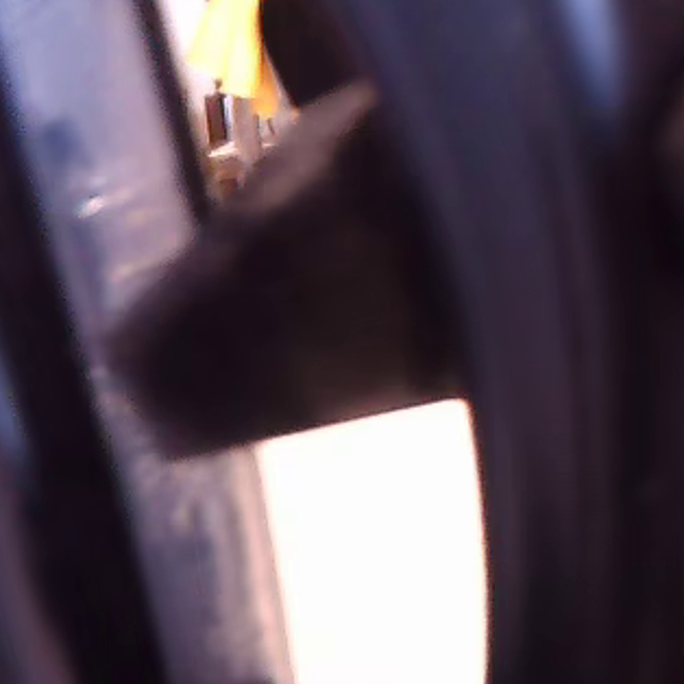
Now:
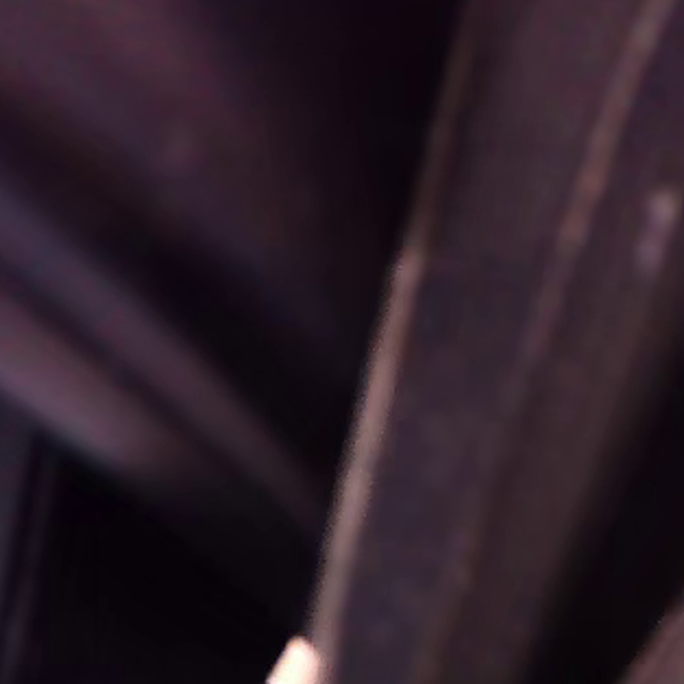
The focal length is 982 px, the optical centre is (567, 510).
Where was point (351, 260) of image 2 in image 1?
out of view
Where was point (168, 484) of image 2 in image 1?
out of view
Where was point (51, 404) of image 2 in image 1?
out of view
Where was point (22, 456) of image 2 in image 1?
out of view
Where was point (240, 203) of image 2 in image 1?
out of view
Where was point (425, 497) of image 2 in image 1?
out of view
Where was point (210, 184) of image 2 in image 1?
out of view
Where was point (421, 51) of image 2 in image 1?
out of view
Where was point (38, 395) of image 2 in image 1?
out of view
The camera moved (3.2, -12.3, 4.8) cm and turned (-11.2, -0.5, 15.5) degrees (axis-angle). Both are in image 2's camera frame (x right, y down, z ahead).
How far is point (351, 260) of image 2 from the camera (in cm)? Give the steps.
In image 1: out of view, so can't triangulate
Depth ≈ 6.0 cm
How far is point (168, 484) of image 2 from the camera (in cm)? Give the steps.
In image 1: out of view, so can't triangulate
Depth ≈ 7.1 cm
